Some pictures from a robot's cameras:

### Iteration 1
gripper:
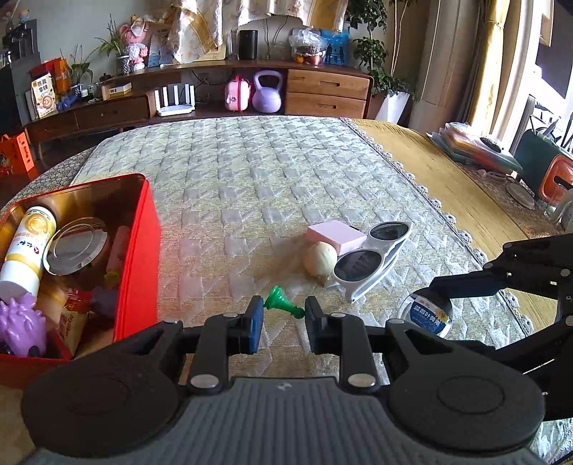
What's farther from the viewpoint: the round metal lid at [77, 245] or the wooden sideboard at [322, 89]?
The wooden sideboard.

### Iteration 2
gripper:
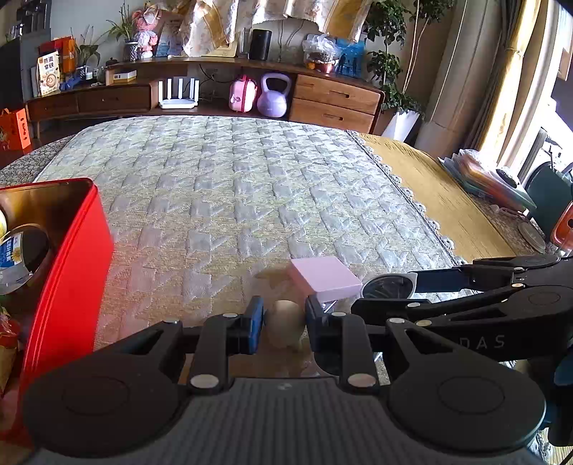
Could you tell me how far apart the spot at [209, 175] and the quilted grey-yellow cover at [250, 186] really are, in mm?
51 millimetres
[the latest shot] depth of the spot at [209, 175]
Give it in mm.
294 millimetres from the camera.
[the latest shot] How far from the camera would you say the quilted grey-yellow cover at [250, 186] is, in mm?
291 millimetres.
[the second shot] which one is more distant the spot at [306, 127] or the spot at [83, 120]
The spot at [83, 120], it's more distant.
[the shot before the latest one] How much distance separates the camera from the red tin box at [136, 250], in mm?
Its depth is about 163 millimetres.
